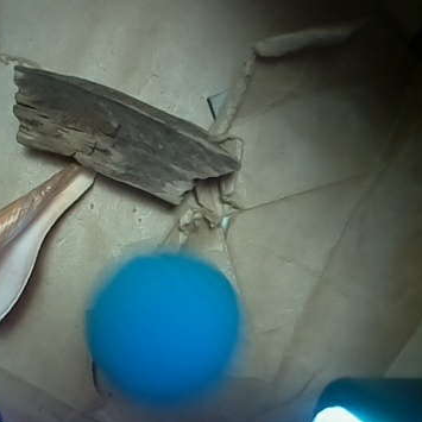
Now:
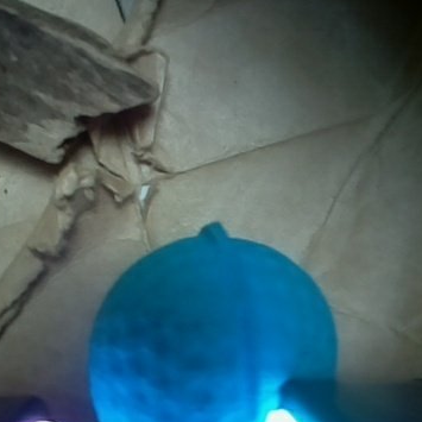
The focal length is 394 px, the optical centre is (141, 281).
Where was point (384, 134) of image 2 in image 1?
[376, 184]
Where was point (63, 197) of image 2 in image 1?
[184, 225]
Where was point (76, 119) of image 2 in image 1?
[193, 180]
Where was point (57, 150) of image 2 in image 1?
[180, 197]
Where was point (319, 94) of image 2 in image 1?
[334, 160]
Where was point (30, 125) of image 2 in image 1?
[166, 183]
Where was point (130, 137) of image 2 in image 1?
[217, 187]
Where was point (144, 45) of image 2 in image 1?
[228, 134]
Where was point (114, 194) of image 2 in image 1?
[210, 222]
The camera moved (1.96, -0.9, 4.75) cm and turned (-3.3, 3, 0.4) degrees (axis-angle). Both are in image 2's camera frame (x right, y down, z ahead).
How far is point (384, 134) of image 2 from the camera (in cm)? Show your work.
Match in image 1: (376, 184)
Lens distortion: too large to triangulate
Estimated depth ≈ 7.5 cm
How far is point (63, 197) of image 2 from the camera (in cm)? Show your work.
Match in image 1: (184, 225)
Lens distortion: small
Corrected for the turn = (184, 225) rotated by (3.3, -3, -0.4) degrees = (163, 202)
Disparity in x = 163 - 63 = 100 px
Pixels from centre = 163 - 141 = 22 px
Depth = (focal length · move right - pixels from centre · move ahead) / disparity = (394 · 1.96 - 22 · 4.75) / 100 = (772.24 - 104.5) / 100 = 667.74 / 100 = 6.7 cm
